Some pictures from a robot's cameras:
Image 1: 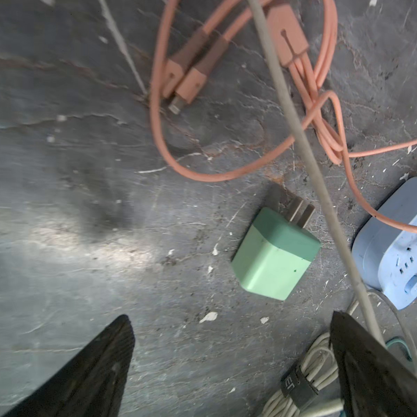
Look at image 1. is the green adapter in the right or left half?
right
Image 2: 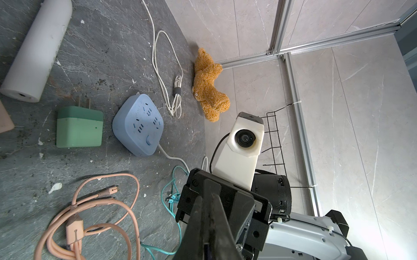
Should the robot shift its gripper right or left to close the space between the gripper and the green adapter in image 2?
left
